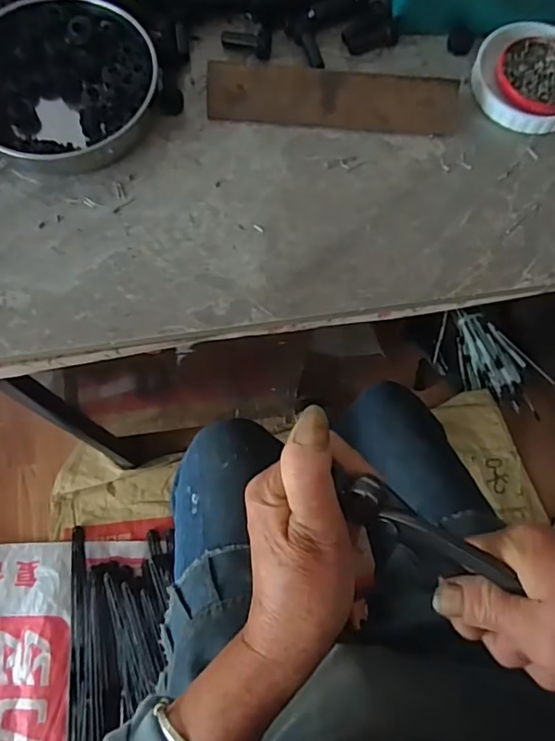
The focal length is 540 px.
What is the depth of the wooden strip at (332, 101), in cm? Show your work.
Edge pixels: (206, 87), (458, 108)
Actual size ≈ 18.4 cm
Apparent size = √((458 − 206)² + (108 − 87)²) = 253 px
Distance from the camera = focal length × actual size ÷ apparent size = 540 × 18.4 ÷ 253 = 39.3 cm
